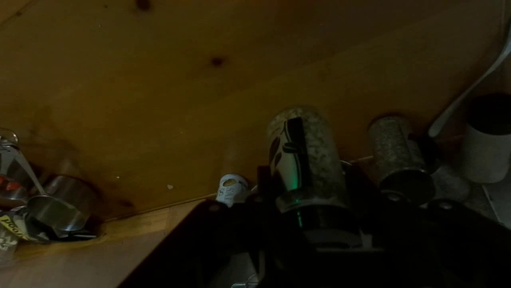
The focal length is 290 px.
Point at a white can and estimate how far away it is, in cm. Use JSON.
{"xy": [233, 186], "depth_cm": 39.7}
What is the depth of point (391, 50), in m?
0.257
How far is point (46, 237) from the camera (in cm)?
48.3
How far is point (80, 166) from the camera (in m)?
0.425
